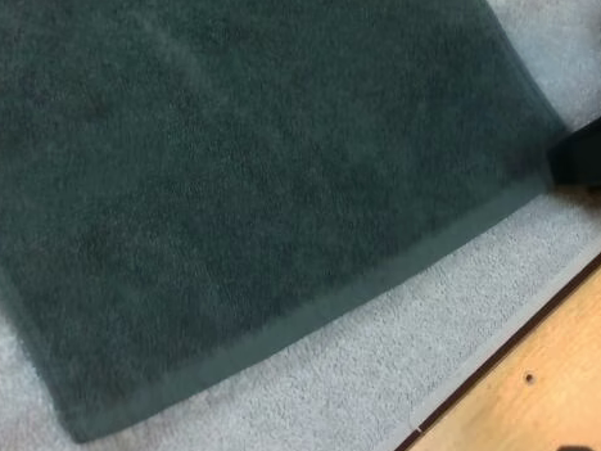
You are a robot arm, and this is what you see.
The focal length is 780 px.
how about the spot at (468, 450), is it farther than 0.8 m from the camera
no

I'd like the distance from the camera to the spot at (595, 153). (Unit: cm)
The spot at (595, 153) sits about 38.1 cm away.

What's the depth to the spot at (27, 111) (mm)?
The spot at (27, 111) sits about 339 mm away.

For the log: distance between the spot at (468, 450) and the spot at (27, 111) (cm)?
The distance is about 24.8 cm.

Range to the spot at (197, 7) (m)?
The depth is 0.374 m.

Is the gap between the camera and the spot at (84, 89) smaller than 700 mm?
yes

